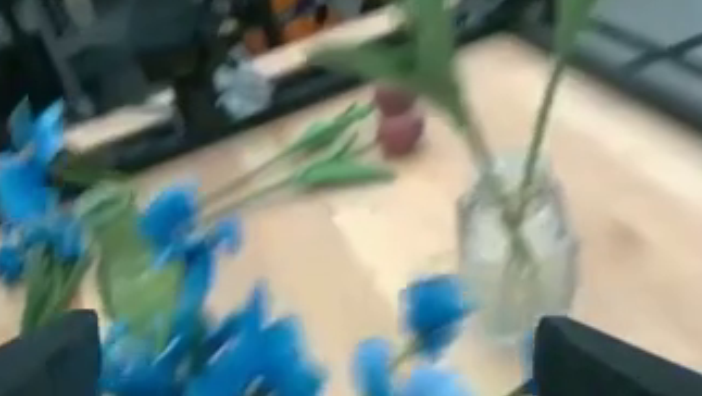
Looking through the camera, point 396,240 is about 59.2 cm away.
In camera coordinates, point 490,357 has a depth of 47.6 cm.
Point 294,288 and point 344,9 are 201.1 cm apart.
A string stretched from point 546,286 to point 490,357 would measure 7.4 cm.
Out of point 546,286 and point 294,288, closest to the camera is point 546,286.
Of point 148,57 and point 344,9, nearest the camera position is point 148,57.
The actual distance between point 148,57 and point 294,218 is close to 23.9 cm.
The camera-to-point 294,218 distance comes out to 64.6 cm.
